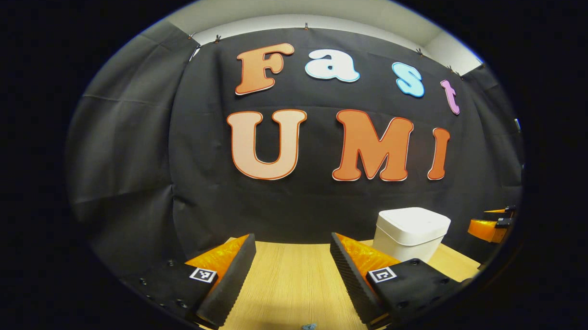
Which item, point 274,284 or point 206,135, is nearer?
point 274,284

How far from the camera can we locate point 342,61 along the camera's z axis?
1.816 ft

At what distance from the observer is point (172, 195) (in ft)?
1.657

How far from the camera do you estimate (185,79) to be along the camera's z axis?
52.1 cm

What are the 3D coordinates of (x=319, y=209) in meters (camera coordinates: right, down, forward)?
(0.109, 0.210, 0.615)

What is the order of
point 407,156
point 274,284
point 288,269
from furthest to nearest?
point 407,156
point 288,269
point 274,284

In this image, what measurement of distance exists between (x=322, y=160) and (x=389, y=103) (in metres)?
0.437

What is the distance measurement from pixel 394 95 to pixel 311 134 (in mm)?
466

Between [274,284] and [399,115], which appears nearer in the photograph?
[274,284]

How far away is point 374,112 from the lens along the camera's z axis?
0.556m

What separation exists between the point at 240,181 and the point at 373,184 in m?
0.574

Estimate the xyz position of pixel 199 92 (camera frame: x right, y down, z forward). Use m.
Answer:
(-0.450, -0.403, 0.564)

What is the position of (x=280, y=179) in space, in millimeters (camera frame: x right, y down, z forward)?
(-55, 68, 617)

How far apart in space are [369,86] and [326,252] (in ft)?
2.856

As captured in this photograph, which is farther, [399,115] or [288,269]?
[399,115]

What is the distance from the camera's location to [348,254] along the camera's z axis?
9.5 cm

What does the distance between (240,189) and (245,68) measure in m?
0.673

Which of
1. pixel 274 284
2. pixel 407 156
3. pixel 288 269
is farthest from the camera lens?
pixel 407 156

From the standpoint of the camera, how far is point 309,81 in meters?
0.586

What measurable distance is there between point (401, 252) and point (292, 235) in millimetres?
485

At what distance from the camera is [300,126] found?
0.596m

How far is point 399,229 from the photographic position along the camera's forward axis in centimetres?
27.9

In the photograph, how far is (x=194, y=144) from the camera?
57.5 cm
